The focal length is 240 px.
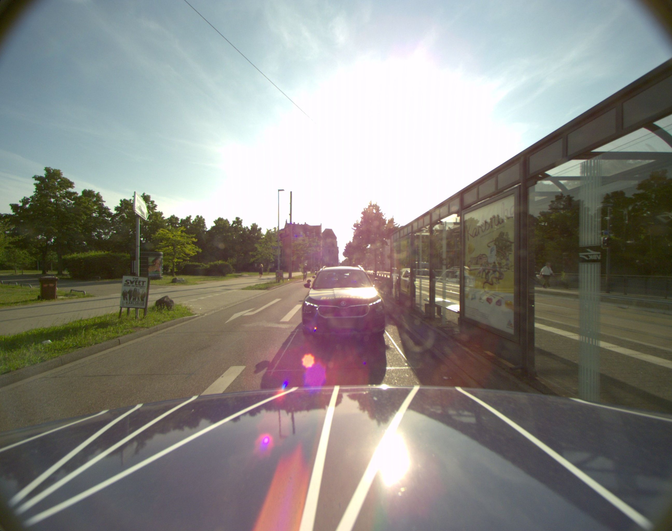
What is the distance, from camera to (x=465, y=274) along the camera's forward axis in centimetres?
384

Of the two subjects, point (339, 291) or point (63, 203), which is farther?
point (63, 203)

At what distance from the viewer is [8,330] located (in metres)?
5.71

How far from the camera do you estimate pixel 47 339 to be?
16.6ft

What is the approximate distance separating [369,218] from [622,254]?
80.2ft

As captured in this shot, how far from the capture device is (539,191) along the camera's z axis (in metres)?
2.62

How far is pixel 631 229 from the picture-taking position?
19108 mm

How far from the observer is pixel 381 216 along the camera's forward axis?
17.4 meters

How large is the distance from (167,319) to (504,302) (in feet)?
28.0

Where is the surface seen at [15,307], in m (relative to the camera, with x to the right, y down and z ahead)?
(-11.55, 1.39, 8.48)

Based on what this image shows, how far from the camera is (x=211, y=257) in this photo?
48982mm

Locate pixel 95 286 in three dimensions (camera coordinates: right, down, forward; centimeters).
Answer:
(-1776, 133, 1731)

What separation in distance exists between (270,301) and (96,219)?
44002 mm

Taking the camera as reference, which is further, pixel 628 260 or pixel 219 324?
pixel 628 260

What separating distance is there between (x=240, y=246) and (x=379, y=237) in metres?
45.2

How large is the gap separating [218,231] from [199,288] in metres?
39.0

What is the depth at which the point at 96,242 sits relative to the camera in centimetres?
3438

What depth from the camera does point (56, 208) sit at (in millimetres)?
30119

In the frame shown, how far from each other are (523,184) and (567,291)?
1611 cm

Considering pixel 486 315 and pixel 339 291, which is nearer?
pixel 486 315

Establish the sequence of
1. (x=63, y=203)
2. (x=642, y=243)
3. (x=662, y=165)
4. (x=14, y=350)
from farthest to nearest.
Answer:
1. (x=63, y=203)
2. (x=642, y=243)
3. (x=14, y=350)
4. (x=662, y=165)

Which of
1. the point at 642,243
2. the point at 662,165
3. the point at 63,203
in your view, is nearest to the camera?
the point at 662,165

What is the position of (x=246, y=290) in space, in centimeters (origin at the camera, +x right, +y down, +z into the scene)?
(-610, 150, 1595)
